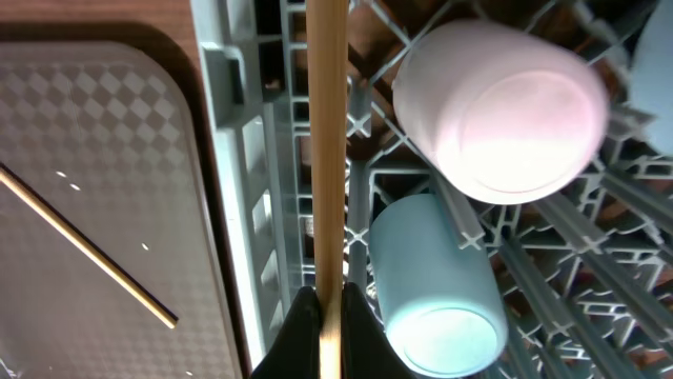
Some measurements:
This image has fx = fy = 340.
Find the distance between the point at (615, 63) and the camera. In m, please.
0.19
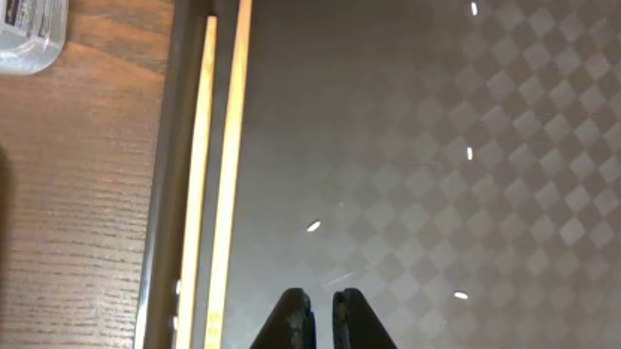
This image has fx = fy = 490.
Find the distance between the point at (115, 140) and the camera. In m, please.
0.22
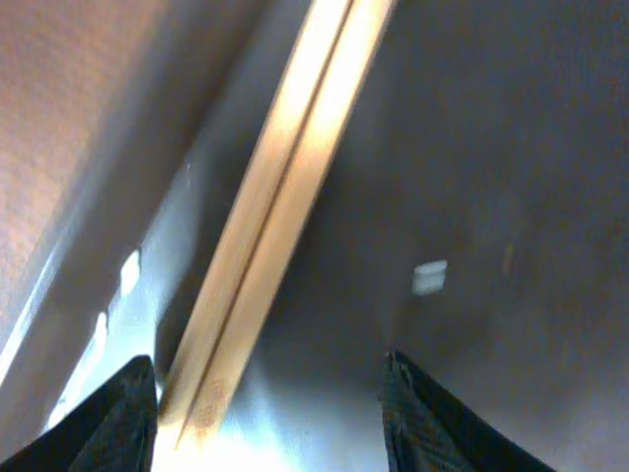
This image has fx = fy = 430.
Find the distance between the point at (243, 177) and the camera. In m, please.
0.10
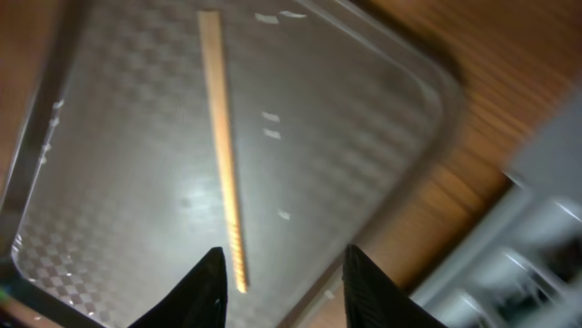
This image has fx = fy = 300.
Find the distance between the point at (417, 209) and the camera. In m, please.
0.24
